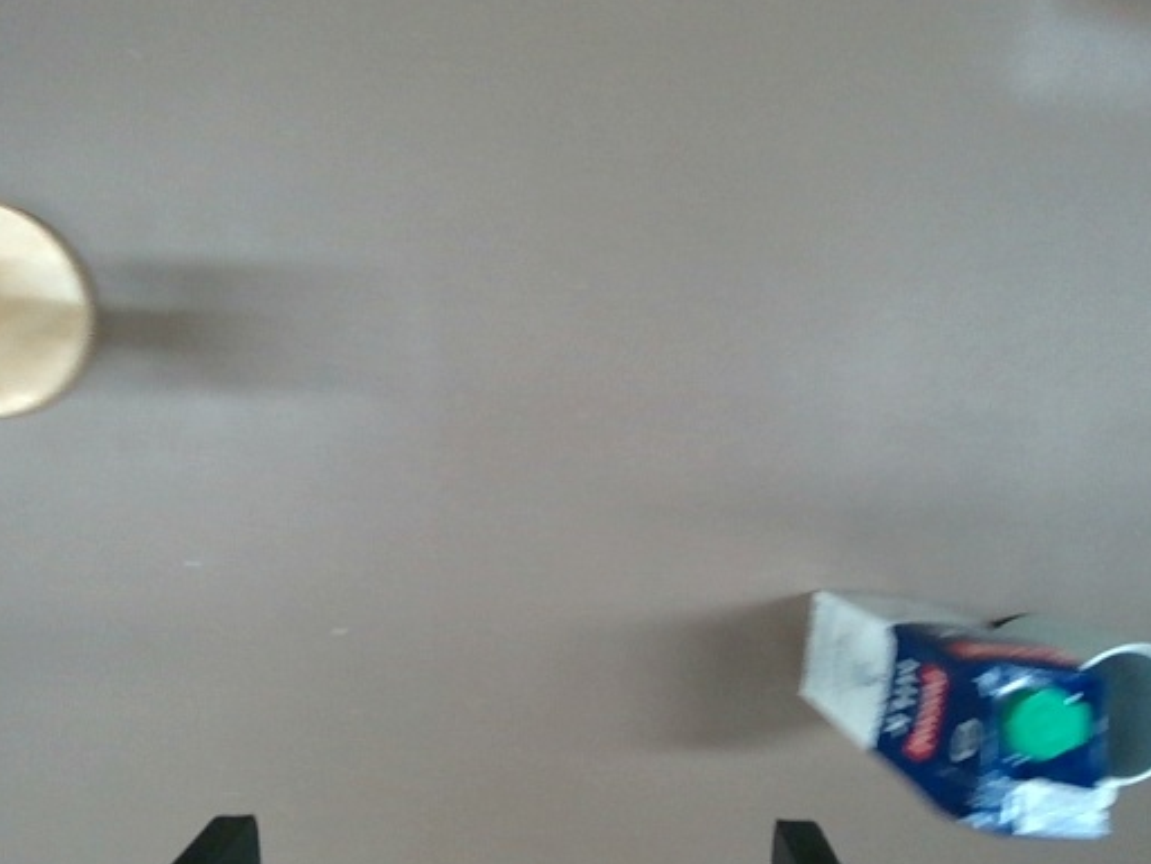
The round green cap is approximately 39 millimeters in width.
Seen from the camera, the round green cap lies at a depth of 381 millimeters.
